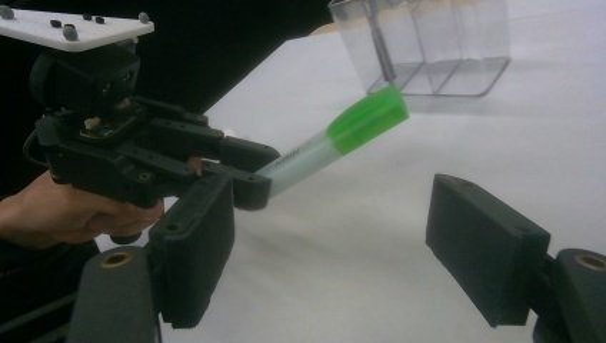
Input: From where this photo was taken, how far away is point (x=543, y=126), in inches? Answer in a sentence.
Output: From where the picture was taken, point (x=543, y=126) is about 8.1 inches away.
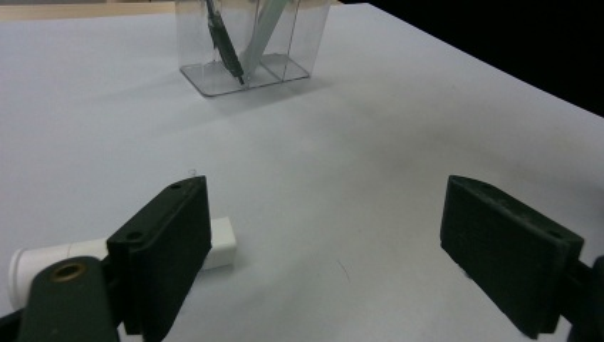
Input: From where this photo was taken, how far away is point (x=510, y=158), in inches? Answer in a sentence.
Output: From where the picture was taken, point (x=510, y=158) is about 12.1 inches away.
